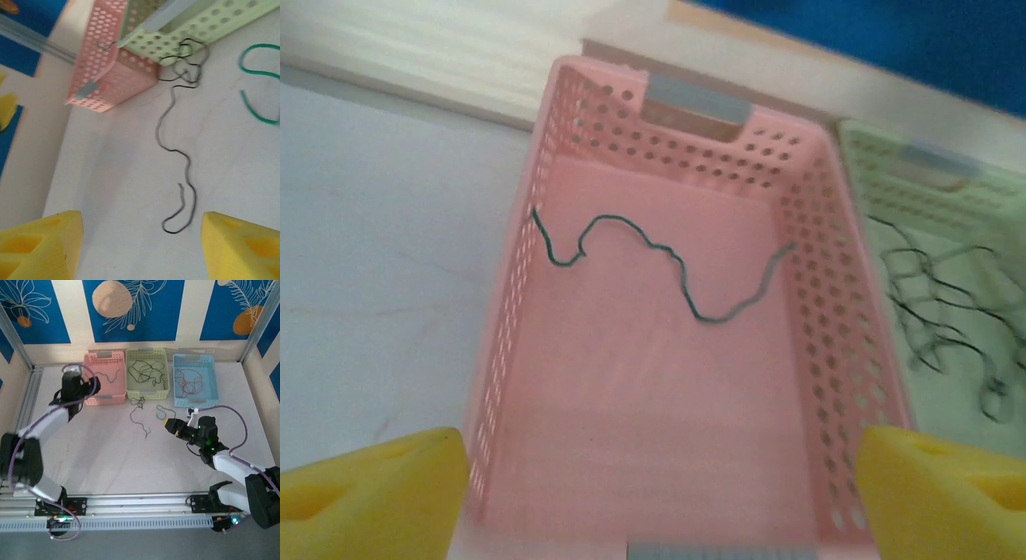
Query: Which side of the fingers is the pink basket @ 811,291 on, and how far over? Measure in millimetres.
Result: 108 to the right
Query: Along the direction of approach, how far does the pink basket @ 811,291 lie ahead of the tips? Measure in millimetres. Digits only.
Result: 221
